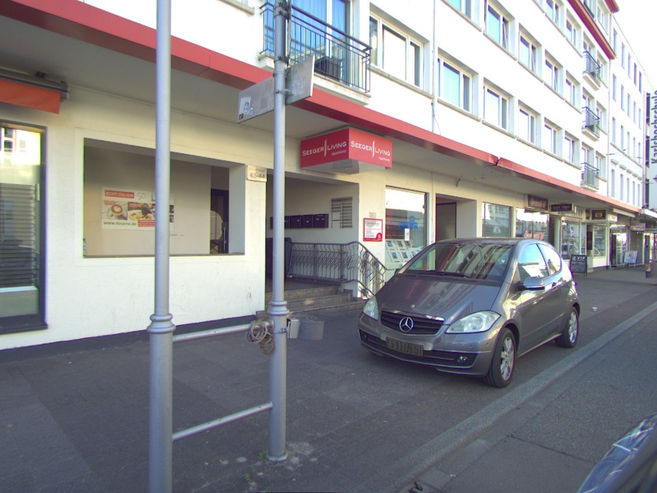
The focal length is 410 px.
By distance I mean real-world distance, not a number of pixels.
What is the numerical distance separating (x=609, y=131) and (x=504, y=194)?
651 inches

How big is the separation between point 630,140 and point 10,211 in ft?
121

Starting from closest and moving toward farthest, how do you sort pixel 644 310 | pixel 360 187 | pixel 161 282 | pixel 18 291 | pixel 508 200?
pixel 18 291 < pixel 161 282 < pixel 360 187 < pixel 644 310 < pixel 508 200

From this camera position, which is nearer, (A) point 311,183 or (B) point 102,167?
(B) point 102,167

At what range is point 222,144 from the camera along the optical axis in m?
6.55

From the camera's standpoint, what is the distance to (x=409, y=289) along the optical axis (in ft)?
16.6

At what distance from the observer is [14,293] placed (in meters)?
4.66

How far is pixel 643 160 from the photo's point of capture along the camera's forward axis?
113 feet

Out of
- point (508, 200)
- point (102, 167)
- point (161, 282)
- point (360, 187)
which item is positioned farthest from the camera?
point (508, 200)

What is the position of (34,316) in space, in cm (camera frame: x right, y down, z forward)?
(-357, 82, 471)

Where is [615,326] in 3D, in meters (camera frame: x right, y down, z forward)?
(5.18, 1.39, 7.81)

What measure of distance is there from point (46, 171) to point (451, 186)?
10159 millimetres

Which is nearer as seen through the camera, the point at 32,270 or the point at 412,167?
the point at 32,270

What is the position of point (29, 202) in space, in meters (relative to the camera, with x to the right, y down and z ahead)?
(-3.69, -0.52, 4.77)

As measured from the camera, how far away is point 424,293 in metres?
4.79

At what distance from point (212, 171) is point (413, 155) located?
505 cm

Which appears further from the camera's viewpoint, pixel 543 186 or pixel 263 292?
pixel 543 186

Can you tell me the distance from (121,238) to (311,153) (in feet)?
12.5

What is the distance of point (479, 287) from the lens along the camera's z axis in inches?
184

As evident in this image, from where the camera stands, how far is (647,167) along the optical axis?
36.0 m

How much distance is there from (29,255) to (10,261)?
7.7 inches

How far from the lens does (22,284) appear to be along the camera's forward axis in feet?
15.4

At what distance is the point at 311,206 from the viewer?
1021 cm
